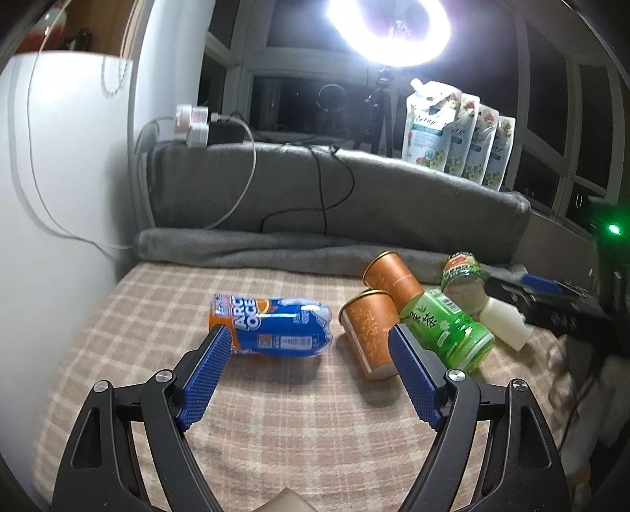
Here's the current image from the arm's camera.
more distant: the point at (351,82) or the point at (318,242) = point at (351,82)
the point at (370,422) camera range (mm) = 193
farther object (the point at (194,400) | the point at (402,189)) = point at (402,189)
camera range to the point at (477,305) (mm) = 316
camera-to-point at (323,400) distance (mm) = 214
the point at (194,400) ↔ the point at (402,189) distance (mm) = 412
